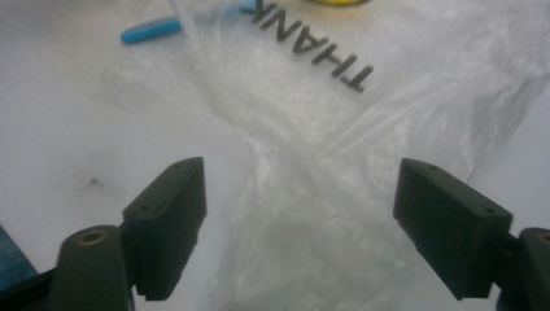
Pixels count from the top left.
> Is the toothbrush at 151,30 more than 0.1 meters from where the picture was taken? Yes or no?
yes
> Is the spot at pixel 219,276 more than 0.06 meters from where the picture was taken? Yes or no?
yes
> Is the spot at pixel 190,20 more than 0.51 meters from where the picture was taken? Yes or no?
no
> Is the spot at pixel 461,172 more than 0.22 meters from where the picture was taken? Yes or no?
no
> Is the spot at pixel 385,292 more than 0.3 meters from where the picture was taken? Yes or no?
no
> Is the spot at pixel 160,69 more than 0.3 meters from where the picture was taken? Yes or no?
no
